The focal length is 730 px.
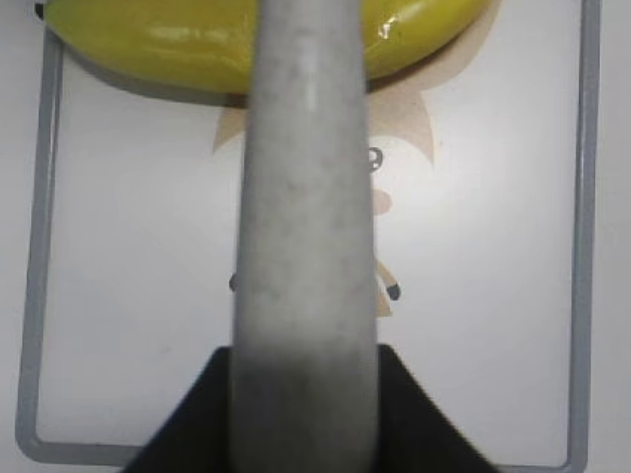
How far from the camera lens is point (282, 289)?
2.97 inches

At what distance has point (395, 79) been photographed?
0.297 metres

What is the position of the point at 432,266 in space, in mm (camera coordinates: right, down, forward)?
(47, 12, 292)

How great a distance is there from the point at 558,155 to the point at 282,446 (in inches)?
9.76

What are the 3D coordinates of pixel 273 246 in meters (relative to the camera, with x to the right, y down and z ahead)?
(-0.004, 0.001, 0.076)

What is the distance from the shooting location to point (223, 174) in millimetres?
294

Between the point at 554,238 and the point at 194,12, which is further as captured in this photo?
the point at 554,238

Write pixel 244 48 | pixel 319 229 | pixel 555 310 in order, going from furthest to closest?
pixel 555 310 → pixel 244 48 → pixel 319 229

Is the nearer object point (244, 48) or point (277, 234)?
point (277, 234)

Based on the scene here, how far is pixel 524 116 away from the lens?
296 millimetres

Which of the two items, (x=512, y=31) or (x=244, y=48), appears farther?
(x=512, y=31)

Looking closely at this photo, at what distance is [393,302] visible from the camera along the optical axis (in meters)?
0.291

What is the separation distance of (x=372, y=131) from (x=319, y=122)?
0.220 meters

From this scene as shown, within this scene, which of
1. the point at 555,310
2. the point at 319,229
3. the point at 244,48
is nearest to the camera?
the point at 319,229

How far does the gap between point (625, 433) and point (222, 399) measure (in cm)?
24.2

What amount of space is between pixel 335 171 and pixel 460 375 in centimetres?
22.7

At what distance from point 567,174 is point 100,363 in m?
0.201

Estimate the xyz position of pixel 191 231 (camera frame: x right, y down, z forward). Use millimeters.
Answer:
(-50, -2, 293)

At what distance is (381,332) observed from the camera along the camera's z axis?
290 mm

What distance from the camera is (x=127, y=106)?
0.297 m

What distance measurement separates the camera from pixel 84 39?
0.277 m

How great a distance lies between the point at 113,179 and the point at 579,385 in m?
0.204

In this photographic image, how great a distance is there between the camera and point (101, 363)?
289 millimetres
